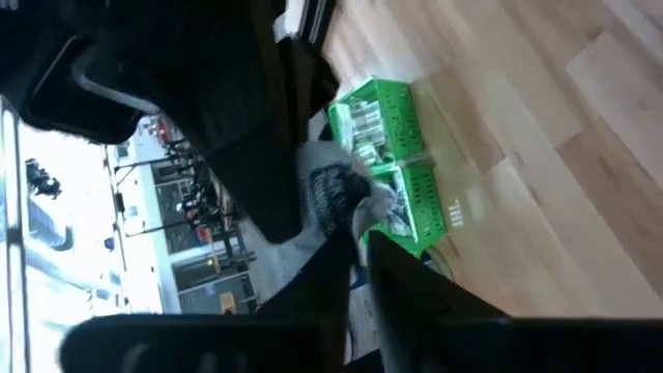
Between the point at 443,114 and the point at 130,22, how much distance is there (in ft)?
1.156

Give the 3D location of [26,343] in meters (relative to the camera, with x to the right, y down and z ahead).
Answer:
(-2.461, 1.235, 2.666)

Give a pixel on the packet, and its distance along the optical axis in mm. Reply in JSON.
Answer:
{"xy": [350, 223], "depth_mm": 107}

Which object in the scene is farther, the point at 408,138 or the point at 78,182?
the point at 78,182

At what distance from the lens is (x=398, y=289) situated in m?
0.071

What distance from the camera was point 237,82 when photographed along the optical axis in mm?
101

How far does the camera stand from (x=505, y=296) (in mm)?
370

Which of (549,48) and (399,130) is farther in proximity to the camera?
(399,130)

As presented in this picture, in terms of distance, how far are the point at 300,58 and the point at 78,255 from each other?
14.323 ft

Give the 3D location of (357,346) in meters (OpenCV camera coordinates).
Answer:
(0.028, 0.182, 0.387)

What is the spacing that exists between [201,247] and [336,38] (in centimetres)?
382.8

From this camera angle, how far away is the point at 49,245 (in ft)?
10.828

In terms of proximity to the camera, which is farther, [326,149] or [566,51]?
[566,51]

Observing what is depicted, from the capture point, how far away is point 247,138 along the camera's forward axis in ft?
0.334

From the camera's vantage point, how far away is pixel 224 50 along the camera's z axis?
0.329 ft

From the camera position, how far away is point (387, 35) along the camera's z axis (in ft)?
1.468

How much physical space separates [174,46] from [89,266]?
172.12 inches

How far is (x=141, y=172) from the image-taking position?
12.599 ft
